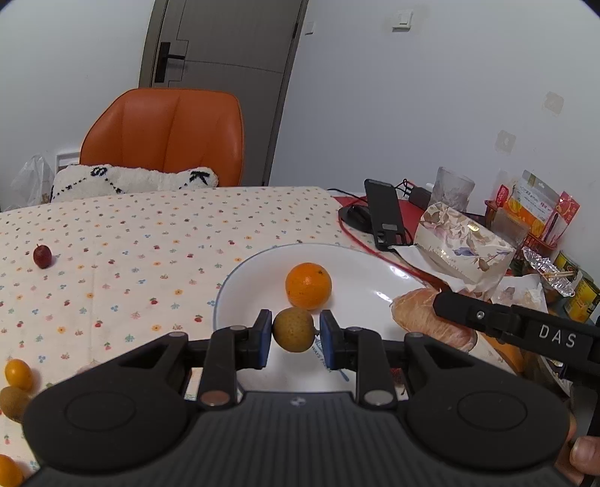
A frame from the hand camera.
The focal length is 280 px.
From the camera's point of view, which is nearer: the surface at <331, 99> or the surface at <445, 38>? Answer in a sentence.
It looks like the surface at <445, 38> is nearer.

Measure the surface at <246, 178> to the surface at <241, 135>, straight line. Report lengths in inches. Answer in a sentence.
They're about 46.6 inches apart.

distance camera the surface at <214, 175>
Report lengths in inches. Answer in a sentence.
It's about 23.5 inches away.

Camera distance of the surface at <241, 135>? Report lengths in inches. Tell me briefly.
23.7 inches, roughly.

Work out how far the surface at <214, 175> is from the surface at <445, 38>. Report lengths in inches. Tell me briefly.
Just about 34.2 inches.

